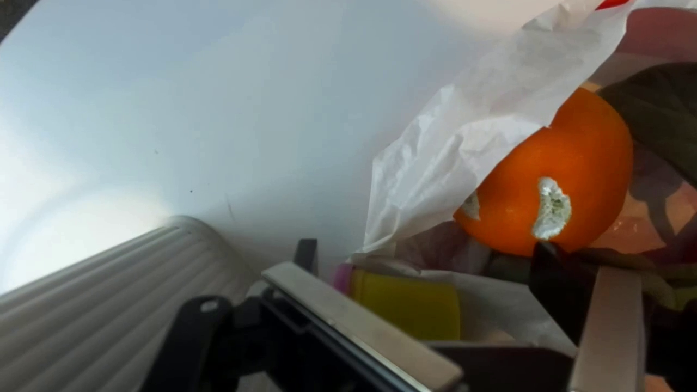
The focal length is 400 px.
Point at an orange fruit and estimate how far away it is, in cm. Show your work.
Location: (548, 197)
Endpoints: (498, 250), (624, 124)
Apparent size = √((624 - 498)² + (250 - 124)²) = 178 px
True size ≈ 7.1 cm
Depth = focal length · true size / apparent size = 400 · 7.1 / 178 = 16.0 cm
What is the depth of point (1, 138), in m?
0.212
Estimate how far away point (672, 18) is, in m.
0.188
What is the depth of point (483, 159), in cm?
14.9
